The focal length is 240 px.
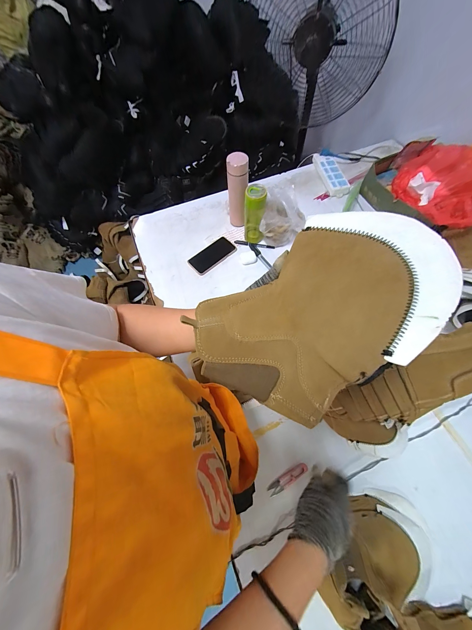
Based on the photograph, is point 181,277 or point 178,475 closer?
point 178,475

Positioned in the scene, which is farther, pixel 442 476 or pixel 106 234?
pixel 106 234

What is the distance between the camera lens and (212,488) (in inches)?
10.38

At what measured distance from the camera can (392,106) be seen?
3.708 feet

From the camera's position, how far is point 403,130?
1.218 meters

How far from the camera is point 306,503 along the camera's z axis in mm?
350

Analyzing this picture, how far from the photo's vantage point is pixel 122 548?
164mm

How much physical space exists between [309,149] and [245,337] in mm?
1559

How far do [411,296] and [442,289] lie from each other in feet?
0.077

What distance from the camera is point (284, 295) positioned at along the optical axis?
0.852 feet

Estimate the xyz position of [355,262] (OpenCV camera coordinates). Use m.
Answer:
(0.123, -0.054, 0.246)

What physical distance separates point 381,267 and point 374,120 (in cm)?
143.8

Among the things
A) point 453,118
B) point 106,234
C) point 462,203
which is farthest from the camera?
point 106,234

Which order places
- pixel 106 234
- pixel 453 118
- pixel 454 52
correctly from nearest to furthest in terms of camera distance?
pixel 454 52 < pixel 453 118 < pixel 106 234

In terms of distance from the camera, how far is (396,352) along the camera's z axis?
0.194m

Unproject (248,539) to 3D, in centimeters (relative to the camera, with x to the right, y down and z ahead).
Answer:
(2.8, 47.8, 50.9)

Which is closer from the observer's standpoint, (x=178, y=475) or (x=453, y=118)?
(x=178, y=475)

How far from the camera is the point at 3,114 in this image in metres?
1.402

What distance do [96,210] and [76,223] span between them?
0.189 meters

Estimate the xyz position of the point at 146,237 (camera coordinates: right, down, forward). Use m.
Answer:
(-0.333, -0.291, 0.891)

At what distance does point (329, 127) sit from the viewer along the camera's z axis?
1218mm

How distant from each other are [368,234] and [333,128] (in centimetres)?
134.2

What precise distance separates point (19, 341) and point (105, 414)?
84 millimetres
